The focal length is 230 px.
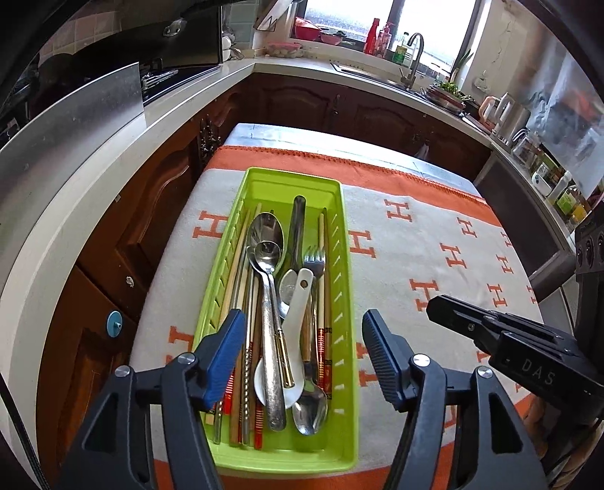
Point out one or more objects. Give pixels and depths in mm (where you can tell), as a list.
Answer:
- lime green utensil tray (342,287): 202 mm
- tap (419,55)
- white countertop (76,196)
- fork (315,260): 227 mm
- cloth (434,256): 298 mm
- white ceramic spoon (291,339): 183 mm

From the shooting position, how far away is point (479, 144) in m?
0.730

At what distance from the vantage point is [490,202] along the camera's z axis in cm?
75.3

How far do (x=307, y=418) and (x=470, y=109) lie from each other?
1.538 metres

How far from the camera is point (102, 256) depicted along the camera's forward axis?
0.199m

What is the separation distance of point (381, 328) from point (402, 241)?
240 mm

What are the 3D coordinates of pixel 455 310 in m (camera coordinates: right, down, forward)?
(0.103, 0.036, 0.127)

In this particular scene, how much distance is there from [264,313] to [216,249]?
96mm

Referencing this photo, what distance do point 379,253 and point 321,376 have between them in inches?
6.65

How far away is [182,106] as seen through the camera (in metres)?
0.272

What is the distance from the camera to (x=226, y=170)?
328 millimetres

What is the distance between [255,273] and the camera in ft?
0.730

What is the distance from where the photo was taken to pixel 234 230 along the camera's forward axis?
226 mm

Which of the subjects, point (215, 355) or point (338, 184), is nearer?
point (215, 355)

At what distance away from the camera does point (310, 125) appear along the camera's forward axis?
2.602ft

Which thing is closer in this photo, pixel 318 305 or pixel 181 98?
pixel 318 305

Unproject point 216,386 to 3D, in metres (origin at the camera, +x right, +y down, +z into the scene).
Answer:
(-0.030, 0.048, 0.071)

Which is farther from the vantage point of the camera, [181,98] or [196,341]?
[181,98]
